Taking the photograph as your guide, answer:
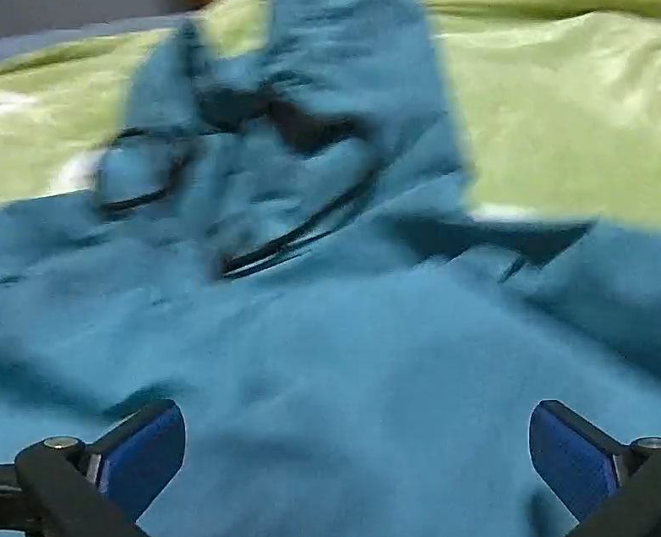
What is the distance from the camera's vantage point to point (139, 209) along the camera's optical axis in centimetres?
38.2

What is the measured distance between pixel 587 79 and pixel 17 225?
468 millimetres

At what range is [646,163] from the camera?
403 mm

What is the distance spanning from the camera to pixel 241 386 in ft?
0.84

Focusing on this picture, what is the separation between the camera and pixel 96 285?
0.33 metres

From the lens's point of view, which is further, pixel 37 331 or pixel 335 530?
pixel 37 331

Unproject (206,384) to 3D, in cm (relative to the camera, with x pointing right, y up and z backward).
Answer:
(-5.4, -5.0, -26.4)

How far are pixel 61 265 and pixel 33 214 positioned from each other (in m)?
0.07

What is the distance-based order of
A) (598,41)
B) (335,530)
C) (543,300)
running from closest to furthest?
1. (335,530)
2. (543,300)
3. (598,41)

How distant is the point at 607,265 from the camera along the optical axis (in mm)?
256

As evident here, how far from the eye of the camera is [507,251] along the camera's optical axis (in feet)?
0.97

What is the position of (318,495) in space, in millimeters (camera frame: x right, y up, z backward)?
(-5, -76, -201)

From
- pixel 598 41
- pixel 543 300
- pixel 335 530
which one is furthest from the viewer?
pixel 598 41

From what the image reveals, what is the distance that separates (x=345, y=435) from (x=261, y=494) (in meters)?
0.04

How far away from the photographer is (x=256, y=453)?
0.22 m

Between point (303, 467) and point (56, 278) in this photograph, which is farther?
point (56, 278)

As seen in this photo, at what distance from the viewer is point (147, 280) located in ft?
1.08

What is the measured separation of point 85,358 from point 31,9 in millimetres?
2520

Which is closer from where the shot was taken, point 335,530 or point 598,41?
point 335,530

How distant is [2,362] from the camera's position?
300 millimetres

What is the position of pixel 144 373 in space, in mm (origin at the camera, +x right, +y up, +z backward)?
(-86, -49, -279)

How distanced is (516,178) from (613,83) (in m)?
0.18

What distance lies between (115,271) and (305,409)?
16.0 centimetres
